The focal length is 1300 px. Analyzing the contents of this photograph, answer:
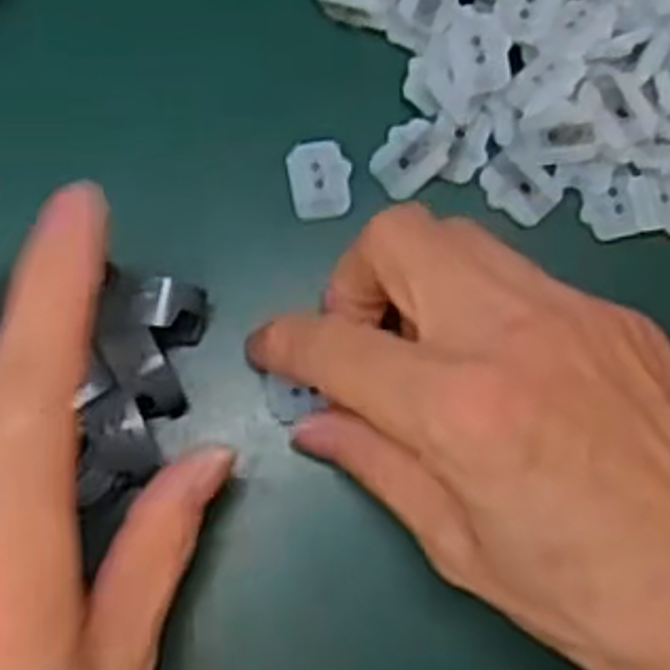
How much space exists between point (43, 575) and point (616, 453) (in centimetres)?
12.8

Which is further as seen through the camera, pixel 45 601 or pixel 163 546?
pixel 163 546

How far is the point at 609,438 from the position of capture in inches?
11.62

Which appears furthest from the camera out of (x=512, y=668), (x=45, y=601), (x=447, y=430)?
(x=512, y=668)

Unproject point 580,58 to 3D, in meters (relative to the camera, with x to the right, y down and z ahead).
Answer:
(0.068, -0.077, 0.359)

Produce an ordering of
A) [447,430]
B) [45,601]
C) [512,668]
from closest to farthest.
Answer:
[45,601] < [447,430] < [512,668]

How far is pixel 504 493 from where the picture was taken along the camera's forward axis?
290 mm

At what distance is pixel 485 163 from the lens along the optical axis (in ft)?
1.215

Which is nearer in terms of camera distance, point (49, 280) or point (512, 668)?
point (49, 280)

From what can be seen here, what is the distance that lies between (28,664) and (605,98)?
212 mm

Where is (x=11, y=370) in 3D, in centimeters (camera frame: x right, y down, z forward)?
(-6.7, 0.7, 26.7)

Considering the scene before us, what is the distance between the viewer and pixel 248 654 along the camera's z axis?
0.359 m

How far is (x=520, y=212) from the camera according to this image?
1.208 ft

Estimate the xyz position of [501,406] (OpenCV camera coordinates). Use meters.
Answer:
(0.037, 0.016, 0.291)

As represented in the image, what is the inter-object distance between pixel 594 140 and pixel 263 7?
10.9 centimetres

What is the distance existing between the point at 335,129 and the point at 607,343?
0.125m

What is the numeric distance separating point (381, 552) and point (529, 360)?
94 mm

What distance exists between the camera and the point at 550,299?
0.311 m

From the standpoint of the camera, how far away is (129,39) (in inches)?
15.54

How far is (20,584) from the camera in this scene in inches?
10.38

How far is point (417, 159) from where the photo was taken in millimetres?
369

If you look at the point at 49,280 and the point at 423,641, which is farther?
the point at 423,641

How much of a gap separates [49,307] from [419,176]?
13.5 centimetres
